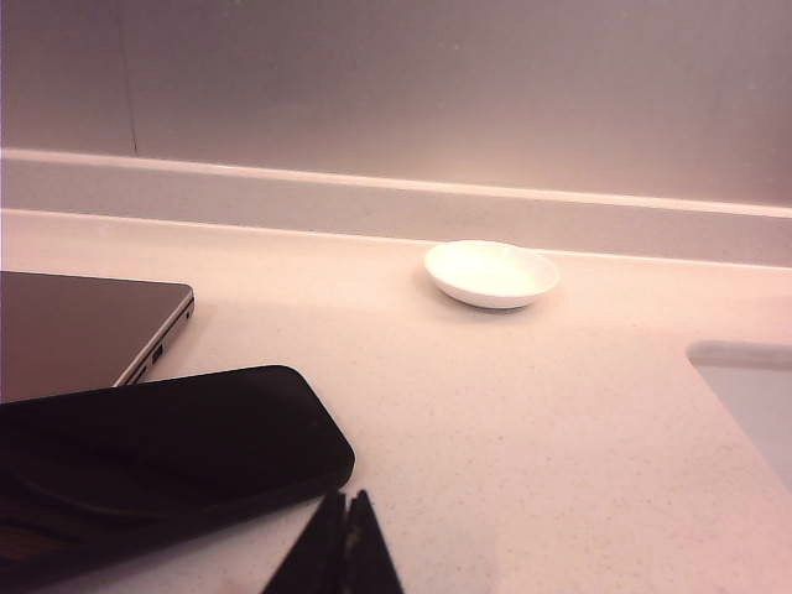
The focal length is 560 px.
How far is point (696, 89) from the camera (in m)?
0.470
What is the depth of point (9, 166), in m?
0.496
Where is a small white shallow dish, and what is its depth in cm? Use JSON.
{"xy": [490, 272], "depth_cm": 45.0}
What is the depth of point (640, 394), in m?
0.327
